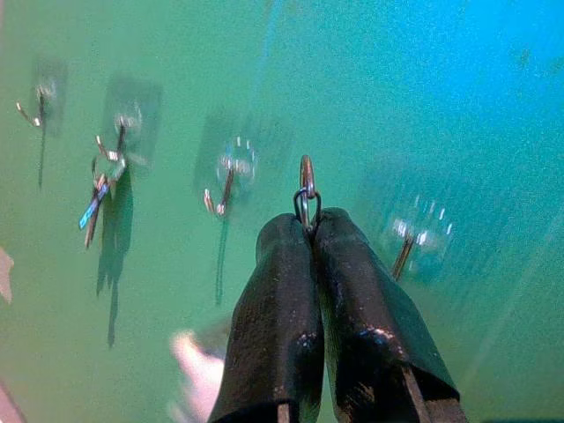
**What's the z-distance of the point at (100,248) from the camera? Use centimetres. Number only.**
25.9

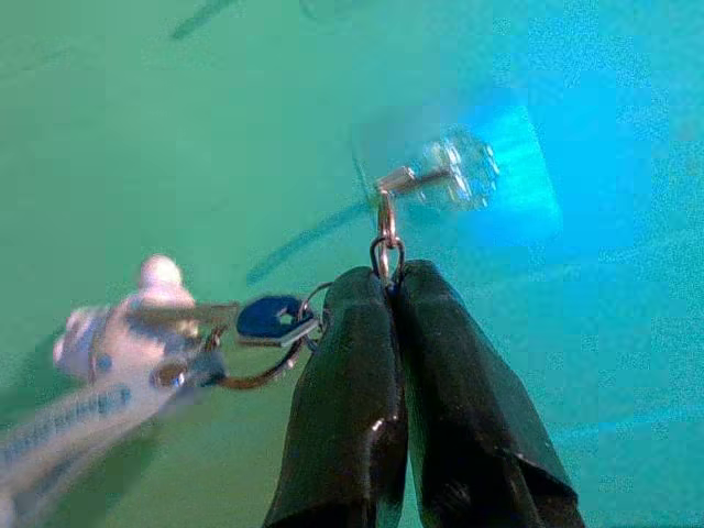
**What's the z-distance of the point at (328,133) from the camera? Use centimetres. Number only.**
15.0

